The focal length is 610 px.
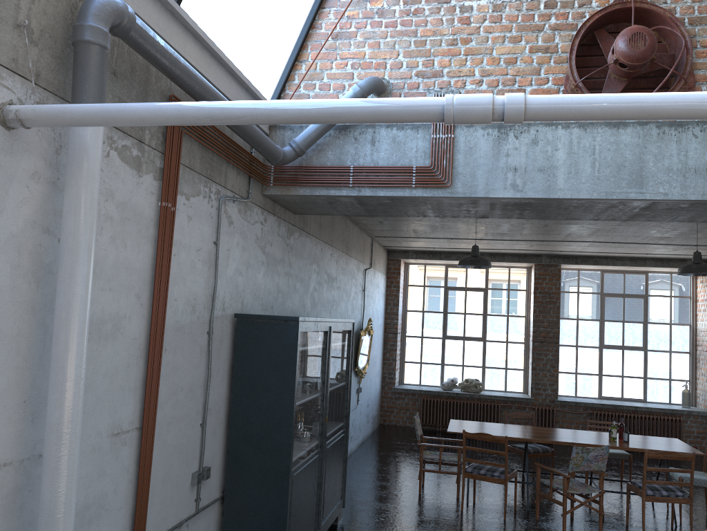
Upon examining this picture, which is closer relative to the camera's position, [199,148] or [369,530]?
[199,148]

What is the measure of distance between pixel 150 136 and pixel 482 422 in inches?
266

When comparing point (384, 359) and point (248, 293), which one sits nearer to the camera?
point (248, 293)

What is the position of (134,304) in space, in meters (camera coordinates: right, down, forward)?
(-1.32, 0.24, 3.71)

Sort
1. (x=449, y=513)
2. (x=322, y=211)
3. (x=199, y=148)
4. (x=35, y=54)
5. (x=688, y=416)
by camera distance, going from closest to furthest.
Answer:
(x=35, y=54), (x=199, y=148), (x=322, y=211), (x=449, y=513), (x=688, y=416)

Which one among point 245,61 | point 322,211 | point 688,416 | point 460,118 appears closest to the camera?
point 460,118

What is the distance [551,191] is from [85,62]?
12.5ft

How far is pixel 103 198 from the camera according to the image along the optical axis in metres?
3.36

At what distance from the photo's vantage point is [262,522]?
494cm

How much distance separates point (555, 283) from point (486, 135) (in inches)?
336

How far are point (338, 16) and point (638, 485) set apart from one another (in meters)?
6.25

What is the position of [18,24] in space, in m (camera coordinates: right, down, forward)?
(-1.48, -1.06, 2.71)

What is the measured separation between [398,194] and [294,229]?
5.65 ft

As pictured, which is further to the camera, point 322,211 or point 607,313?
point 607,313

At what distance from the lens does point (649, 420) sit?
40.8 feet

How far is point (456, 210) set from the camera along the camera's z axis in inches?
239

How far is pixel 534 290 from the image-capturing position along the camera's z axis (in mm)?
13261

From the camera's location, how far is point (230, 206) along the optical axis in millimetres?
5087

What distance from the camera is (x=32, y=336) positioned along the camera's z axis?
113 inches

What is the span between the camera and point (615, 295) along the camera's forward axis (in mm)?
13633

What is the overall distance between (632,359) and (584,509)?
6448 mm

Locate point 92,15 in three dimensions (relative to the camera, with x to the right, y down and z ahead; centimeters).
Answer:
(-123, -118, 289)

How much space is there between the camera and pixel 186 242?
4.34 meters
